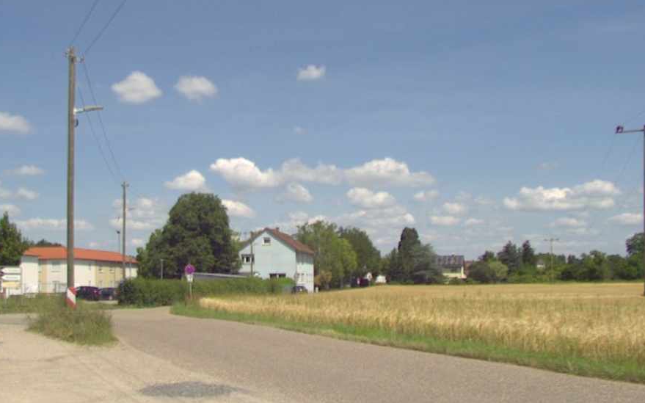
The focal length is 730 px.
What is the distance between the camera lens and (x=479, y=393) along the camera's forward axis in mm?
8912

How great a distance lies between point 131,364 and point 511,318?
345 inches

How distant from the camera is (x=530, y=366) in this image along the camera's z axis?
1170cm

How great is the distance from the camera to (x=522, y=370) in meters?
11.3

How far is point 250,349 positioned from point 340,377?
4.70 meters

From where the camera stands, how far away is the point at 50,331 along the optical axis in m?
18.9

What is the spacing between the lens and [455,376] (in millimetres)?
10507

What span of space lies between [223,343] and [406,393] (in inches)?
318

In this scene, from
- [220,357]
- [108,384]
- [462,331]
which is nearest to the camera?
[108,384]

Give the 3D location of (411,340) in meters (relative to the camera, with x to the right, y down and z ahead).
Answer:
(1.84, 2.87, 15.67)

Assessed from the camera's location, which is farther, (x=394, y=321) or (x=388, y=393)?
(x=394, y=321)

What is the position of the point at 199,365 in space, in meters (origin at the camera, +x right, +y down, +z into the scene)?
(-2.12, 2.73, 12.28)

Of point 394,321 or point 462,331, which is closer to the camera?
point 462,331

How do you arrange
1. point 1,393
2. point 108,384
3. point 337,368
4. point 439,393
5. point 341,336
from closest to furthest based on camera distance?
1. point 439,393
2. point 1,393
3. point 108,384
4. point 337,368
5. point 341,336

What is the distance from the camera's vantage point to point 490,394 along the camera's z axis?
8.94 m

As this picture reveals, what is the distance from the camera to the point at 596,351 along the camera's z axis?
1277 centimetres

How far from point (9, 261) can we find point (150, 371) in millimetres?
38905

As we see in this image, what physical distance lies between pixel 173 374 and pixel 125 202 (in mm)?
45111

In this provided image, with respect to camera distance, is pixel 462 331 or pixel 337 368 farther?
pixel 462 331

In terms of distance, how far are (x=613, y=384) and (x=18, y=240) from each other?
45.6 meters

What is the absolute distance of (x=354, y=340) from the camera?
17.0 meters

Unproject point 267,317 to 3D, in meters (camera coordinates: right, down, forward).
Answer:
(-2.11, 4.26, 27.45)

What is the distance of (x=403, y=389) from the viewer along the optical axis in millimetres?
9323
